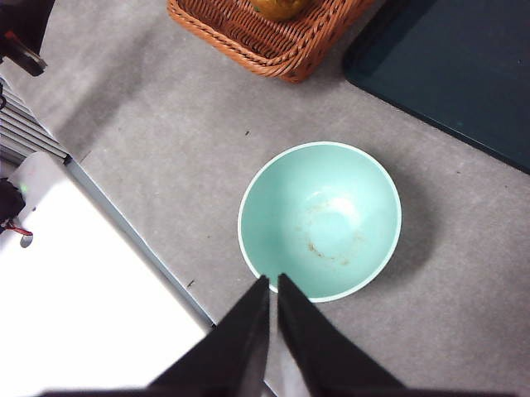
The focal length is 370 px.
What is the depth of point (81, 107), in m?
0.480
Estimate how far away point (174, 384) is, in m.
0.067
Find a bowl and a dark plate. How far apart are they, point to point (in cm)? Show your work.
Bowl: pixel (319, 218), depth ~ 32.3 cm
Dark plate: pixel (455, 67), depth ~ 32.3 cm
Gap across the image ~ 17.6 cm
Depth gap = 32.3 - 32.3 = 0.0 cm
Distance = sqrt(gap across the image**2 + depth gap**2) = sqrt(17.6**2 + 0.0**2) = 17.6 cm
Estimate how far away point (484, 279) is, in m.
0.267
